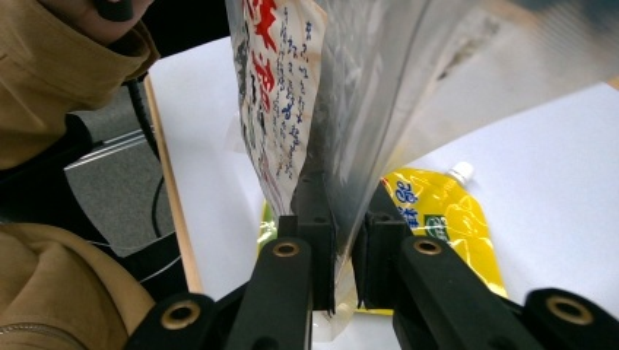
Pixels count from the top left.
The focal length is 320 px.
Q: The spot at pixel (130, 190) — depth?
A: 1.179 m
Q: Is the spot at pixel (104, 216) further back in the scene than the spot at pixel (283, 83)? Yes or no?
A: yes
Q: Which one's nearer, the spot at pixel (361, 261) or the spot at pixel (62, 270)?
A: the spot at pixel (361, 261)
